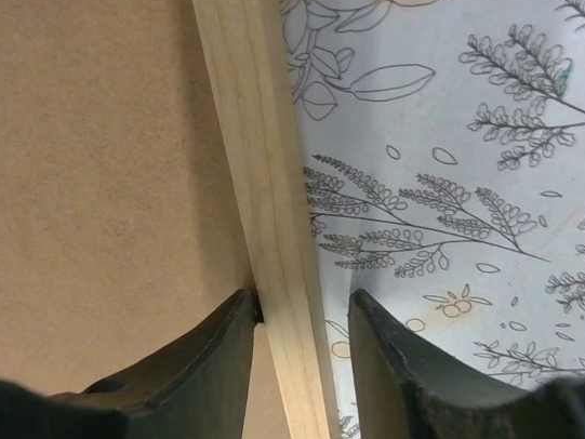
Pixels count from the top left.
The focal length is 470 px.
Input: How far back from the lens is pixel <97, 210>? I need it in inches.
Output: Roughly 6.0 inches.
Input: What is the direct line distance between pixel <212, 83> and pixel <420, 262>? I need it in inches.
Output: Roughly 3.0 inches.
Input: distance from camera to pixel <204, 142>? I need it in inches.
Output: Roughly 5.2 inches.
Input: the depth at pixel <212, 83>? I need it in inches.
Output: Roughly 4.6 inches.
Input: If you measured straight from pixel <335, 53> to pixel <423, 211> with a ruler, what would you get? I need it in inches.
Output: Roughly 1.9 inches.
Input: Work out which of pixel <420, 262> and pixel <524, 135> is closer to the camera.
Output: Pixel <524, 135>.
